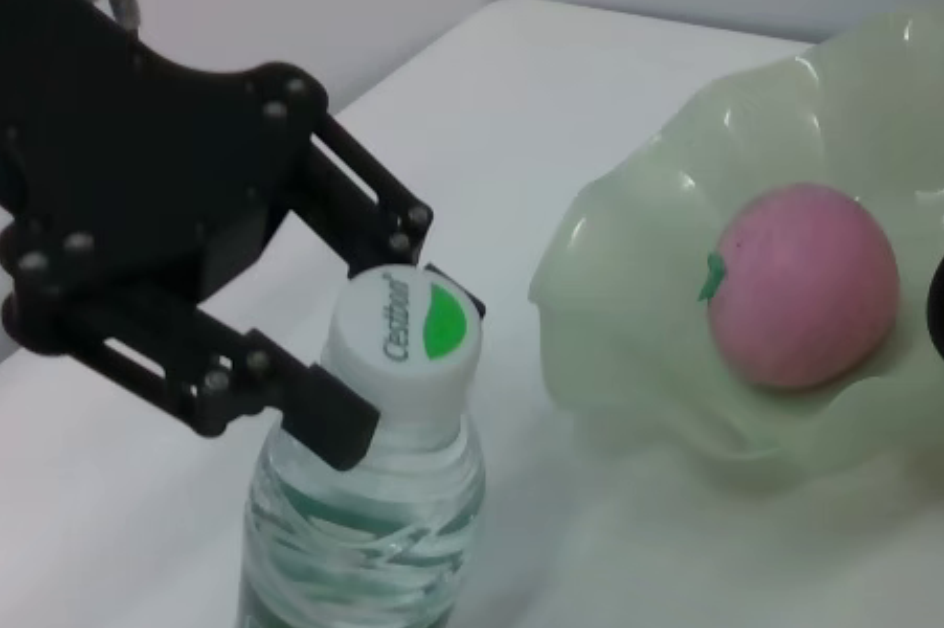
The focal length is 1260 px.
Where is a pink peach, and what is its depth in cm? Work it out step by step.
Pixel: (804, 283)
Opposite edges: (712, 332), (890, 243)
Apparent span = √((890 - 712)² + (332 - 243)²) = 199 px
True span ≈ 6.3 cm
Depth = focal length × true span / apparent span = 1260 × 6.3 / 199 = 39.9 cm
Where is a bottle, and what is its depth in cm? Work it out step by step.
Pixel: (354, 587)
Opposite edges: (251, 479), (475, 531)
Apparent span = √((475 - 251)² + (531 - 479)²) = 230 px
True span ≈ 5.7 cm
Depth = focal length × true span / apparent span = 1260 × 5.7 / 230 = 31.2 cm
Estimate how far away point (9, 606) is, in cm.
55.0
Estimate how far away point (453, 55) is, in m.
0.79
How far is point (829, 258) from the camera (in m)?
0.39
